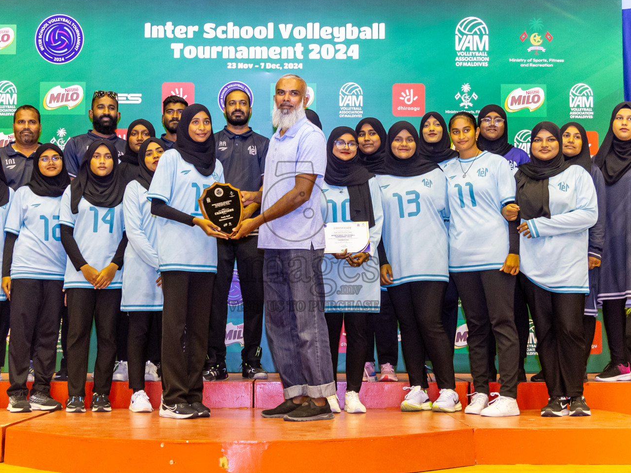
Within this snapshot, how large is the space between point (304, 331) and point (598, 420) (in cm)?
177

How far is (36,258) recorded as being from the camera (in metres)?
3.82

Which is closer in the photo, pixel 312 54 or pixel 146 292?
pixel 146 292

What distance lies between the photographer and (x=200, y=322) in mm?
3353

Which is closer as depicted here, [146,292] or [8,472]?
[8,472]

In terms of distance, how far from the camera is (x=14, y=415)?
11.5 ft

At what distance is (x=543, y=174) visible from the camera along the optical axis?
150 inches

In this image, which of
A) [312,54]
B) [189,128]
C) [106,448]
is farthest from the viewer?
[312,54]

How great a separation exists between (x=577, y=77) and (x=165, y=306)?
4401 mm

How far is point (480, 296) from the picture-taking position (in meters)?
3.73

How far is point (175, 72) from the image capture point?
5.45 m

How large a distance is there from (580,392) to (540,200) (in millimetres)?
1197

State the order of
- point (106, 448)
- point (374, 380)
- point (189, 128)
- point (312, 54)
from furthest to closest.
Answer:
point (312, 54) > point (374, 380) > point (189, 128) > point (106, 448)

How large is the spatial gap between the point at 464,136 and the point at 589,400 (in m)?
2.07

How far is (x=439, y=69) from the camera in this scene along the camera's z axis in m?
5.52

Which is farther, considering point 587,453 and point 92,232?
point 92,232

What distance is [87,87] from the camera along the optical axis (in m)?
5.41

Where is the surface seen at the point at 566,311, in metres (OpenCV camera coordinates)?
(1.50, 0.45, 3.58)

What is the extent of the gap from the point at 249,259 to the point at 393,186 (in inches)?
45.3

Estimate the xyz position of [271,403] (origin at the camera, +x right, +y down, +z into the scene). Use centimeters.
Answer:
(-30, 113, 401)

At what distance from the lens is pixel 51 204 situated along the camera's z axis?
3928 millimetres

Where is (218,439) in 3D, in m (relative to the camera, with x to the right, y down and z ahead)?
(-0.44, 0.93, 2.69)

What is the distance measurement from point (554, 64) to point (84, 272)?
451 centimetres
